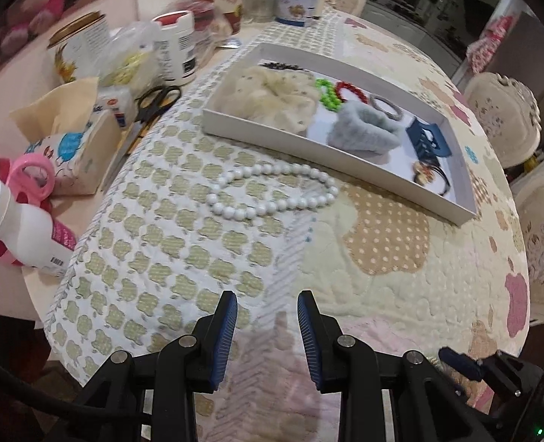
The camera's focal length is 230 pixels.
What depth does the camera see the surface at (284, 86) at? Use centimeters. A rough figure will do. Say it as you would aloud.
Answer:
Twenty-four centimetres.
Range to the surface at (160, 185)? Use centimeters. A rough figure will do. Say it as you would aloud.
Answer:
Twenty centimetres.
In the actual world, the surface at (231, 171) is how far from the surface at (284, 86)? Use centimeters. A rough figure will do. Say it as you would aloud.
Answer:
Thirteen centimetres.
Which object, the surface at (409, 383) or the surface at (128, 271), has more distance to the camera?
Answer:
The surface at (128, 271).
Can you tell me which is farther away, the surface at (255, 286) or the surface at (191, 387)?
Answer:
The surface at (255, 286).
